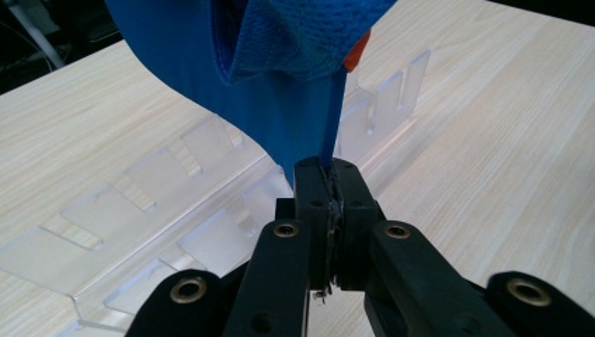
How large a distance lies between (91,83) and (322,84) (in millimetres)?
374

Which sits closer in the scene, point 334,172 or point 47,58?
point 334,172

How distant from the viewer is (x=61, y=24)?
3.357 ft

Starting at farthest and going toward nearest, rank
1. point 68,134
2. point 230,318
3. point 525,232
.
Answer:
point 68,134, point 525,232, point 230,318

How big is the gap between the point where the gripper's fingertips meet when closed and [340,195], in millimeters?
26

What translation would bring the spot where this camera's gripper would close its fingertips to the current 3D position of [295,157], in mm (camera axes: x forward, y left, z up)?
(46, 11, 13)

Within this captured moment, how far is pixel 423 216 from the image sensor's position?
220 millimetres

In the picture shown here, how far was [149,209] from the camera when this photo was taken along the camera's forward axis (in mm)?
208

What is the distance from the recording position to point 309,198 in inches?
3.39

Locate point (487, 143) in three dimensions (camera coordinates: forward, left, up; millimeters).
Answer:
(256, -161, 21)

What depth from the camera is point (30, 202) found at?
258mm

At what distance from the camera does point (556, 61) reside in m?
0.32

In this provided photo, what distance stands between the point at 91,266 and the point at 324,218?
193 millimetres

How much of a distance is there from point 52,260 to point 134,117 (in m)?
0.18

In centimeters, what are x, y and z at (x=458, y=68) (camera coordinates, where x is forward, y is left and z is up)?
(32.2, -17.1, 10.7)

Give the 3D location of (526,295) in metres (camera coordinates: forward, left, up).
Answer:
(0.056, -0.042, -0.023)

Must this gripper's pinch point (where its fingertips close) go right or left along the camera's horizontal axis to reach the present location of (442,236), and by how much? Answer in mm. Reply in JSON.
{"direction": "right", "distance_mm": 91}

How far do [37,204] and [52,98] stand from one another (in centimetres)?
15.6

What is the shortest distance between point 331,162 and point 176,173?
13.1cm

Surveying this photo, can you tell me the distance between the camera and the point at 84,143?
0.30 m

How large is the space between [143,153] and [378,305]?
0.27 m

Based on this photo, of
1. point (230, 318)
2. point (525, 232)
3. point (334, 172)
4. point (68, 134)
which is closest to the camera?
point (230, 318)

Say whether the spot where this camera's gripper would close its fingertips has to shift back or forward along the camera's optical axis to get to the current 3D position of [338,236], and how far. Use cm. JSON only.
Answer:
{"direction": "back", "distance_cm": 3.0}

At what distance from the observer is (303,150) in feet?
0.47

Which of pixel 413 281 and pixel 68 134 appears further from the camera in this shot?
pixel 68 134

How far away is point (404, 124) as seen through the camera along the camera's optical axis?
0.28 meters

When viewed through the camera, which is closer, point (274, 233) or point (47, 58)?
point (274, 233)
